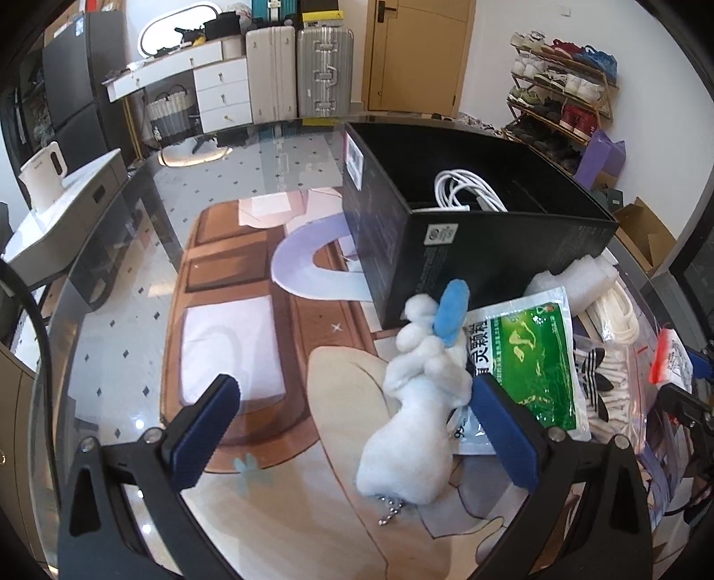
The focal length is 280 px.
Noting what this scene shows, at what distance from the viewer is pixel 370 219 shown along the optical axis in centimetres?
14.0

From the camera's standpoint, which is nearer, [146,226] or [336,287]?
[336,287]

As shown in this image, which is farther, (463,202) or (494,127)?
(494,127)

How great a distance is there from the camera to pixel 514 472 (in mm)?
64

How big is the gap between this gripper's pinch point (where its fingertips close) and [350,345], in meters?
0.014

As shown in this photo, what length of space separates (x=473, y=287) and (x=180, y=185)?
12.80 inches

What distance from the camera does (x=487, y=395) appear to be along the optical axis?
0.308 ft

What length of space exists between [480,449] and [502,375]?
0.036m

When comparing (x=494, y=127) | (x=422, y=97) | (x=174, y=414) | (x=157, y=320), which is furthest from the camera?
(x=422, y=97)

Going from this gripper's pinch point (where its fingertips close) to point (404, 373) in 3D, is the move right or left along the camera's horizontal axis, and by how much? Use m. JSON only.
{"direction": "right", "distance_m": 0.020}

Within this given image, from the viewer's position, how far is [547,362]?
0.100 m

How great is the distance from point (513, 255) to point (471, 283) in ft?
0.087

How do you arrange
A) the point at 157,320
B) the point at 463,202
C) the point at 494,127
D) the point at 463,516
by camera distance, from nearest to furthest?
the point at 463,516 → the point at 157,320 → the point at 463,202 → the point at 494,127

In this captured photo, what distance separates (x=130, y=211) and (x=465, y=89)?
2.728 metres

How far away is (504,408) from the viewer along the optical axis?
0.081 metres

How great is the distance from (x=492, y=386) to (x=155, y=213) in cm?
32.0

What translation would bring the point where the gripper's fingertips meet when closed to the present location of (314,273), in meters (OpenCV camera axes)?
(-0.026, -0.050, 0.041)

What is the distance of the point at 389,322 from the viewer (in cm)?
14.4

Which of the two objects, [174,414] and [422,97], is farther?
[422,97]

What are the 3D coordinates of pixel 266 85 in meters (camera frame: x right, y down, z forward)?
(-0.552, -1.306, 1.260)

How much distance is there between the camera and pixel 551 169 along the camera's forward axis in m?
0.172

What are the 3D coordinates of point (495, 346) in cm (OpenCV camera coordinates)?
(6.7, 2.4, 11.8)

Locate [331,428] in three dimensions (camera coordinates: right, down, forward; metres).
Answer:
(-0.011, 0.059, 0.114)

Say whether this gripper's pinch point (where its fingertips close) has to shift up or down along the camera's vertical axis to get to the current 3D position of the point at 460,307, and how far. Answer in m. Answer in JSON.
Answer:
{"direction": "up", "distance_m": 0.030}

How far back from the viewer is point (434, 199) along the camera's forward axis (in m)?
0.219

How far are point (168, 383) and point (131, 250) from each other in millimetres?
152

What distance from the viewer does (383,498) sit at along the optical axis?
0.309ft
